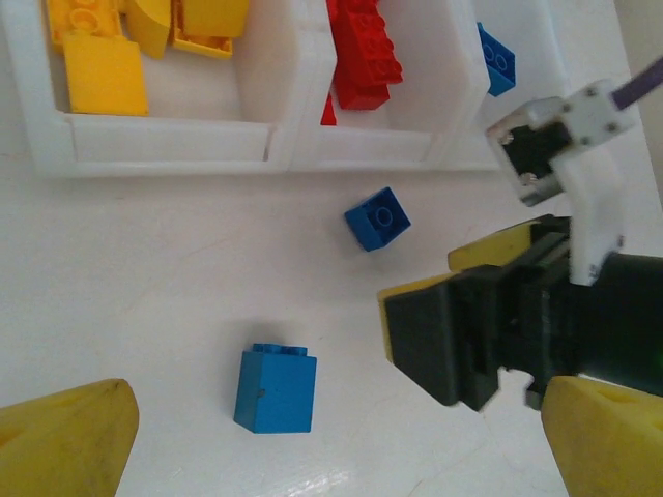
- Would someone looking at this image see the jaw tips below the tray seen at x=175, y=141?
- Yes.
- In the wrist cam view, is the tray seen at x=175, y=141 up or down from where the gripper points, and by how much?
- Up by 34 millimetres.
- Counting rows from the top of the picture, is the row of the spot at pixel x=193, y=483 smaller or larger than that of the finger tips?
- Larger.
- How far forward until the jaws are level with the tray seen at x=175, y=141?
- Roughly 126 millimetres.
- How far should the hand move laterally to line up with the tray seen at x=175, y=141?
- Left by 77 millimetres.
